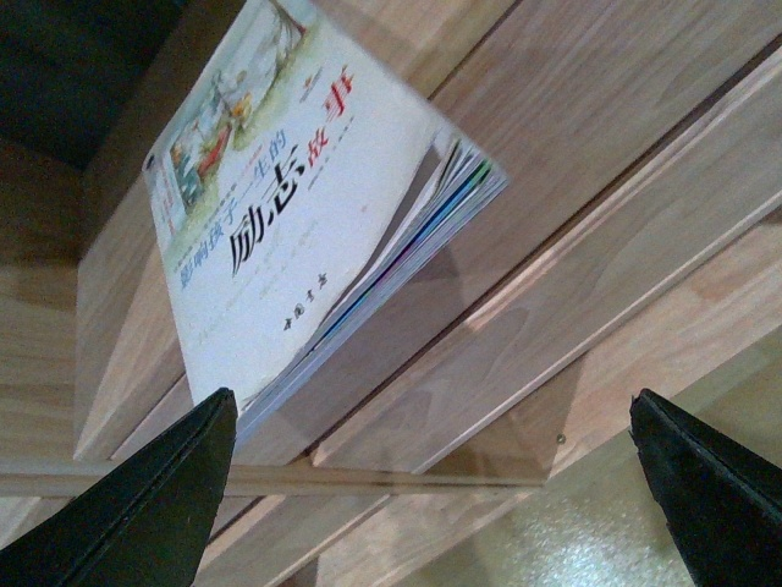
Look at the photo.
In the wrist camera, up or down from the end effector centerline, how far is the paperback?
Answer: In the eye-in-hand camera, the up/down gap between the gripper's aim and the paperback is 1.2 centimetres up.
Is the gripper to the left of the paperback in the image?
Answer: no
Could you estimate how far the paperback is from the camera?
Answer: Seen from the camera, the paperback lies at a depth of 17.0 centimetres.
